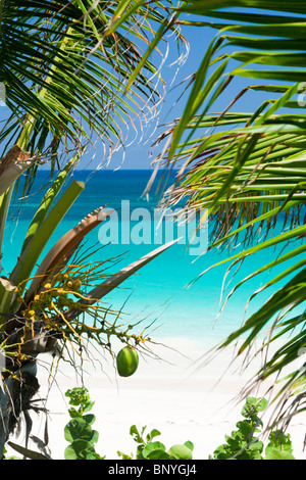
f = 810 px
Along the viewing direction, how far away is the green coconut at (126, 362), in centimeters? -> 428 cm
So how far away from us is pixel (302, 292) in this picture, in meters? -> 3.11 m
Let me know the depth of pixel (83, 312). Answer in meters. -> 4.57 m
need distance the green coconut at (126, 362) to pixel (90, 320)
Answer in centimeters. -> 46 cm
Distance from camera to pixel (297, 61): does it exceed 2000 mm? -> yes
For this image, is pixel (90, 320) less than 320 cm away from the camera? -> no
